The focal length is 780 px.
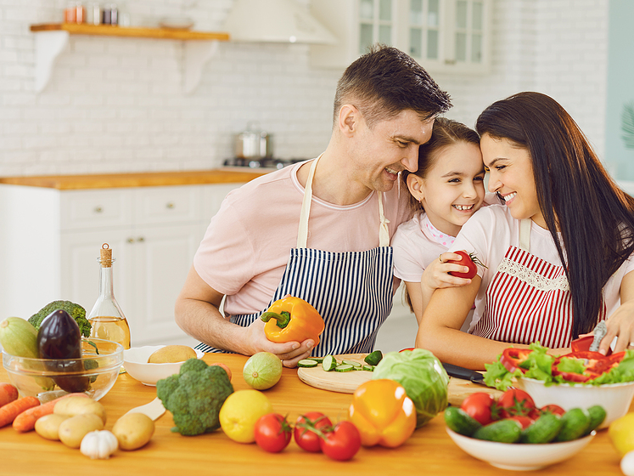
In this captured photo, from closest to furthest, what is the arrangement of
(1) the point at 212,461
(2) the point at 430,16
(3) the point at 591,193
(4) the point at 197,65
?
1. (1) the point at 212,461
2. (3) the point at 591,193
3. (4) the point at 197,65
4. (2) the point at 430,16

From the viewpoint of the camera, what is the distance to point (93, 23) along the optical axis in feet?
15.5

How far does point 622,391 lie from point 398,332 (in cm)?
408

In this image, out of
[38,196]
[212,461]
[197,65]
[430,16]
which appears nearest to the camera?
[212,461]

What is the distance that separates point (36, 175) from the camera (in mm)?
4795

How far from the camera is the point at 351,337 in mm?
2096

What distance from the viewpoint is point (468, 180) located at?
210 cm

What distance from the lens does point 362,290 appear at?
6.77 feet

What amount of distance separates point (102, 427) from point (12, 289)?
3614 mm

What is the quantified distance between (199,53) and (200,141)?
24.1 inches

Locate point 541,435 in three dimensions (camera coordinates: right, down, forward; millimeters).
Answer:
(316, 278, 1098)

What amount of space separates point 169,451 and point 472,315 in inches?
43.2

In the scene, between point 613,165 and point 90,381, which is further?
point 613,165

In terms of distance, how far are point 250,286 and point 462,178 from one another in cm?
65

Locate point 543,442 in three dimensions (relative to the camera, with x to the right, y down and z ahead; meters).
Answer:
(0.32, 0.29, 1.10)

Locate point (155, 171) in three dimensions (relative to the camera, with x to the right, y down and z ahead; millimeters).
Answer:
(-1095, -453, 5364)

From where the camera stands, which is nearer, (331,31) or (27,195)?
(27,195)

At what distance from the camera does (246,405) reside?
1.26 metres

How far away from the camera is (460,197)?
2105mm

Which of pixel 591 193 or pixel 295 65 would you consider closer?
pixel 591 193

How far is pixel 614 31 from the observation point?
619cm

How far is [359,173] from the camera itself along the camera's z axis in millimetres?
2093

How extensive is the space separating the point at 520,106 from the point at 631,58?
4779 millimetres
